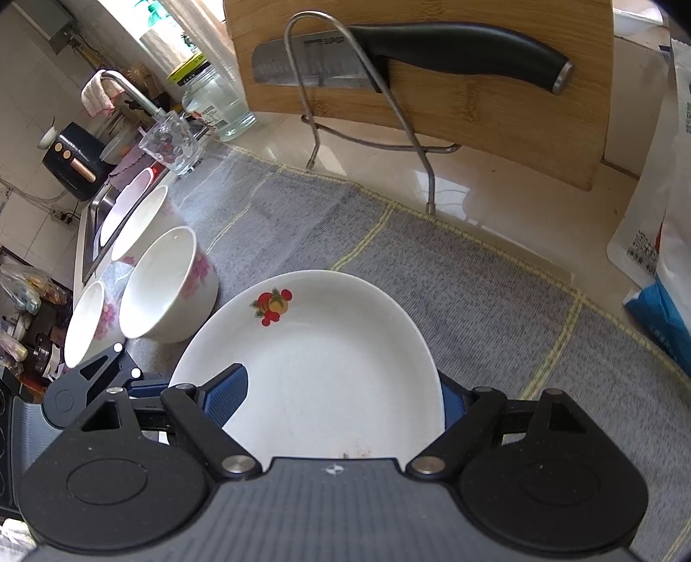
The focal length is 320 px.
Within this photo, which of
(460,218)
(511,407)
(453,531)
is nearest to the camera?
(453,531)

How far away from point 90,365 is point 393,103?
267mm

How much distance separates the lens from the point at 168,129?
39.3 centimetres

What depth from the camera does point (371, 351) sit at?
0.467ft

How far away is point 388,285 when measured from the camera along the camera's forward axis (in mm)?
197

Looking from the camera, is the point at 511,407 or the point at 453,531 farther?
the point at 511,407

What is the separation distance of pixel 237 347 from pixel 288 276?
5.4cm

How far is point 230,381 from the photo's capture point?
0.11m

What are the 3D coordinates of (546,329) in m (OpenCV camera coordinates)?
(0.111, 0.020, 0.140)

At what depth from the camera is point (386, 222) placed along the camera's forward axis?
221mm

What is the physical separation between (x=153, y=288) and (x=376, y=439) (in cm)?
25.8

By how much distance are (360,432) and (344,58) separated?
0.714 feet

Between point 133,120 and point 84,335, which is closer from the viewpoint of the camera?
point 84,335

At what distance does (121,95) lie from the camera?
21.91 inches

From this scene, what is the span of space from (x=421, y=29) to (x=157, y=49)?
51.0 centimetres

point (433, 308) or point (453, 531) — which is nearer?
point (453, 531)

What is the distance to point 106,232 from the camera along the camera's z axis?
2.000 ft

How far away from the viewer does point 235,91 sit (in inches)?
14.59

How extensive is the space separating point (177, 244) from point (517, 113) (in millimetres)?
279

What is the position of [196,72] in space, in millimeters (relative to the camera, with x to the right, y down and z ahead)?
(-200, -317, 354)

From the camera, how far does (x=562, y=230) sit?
160mm

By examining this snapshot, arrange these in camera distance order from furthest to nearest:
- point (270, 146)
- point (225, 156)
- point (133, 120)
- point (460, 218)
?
point (133, 120) > point (225, 156) > point (270, 146) > point (460, 218)

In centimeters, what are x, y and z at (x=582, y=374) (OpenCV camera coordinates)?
(12.4, 4.1, 12.0)
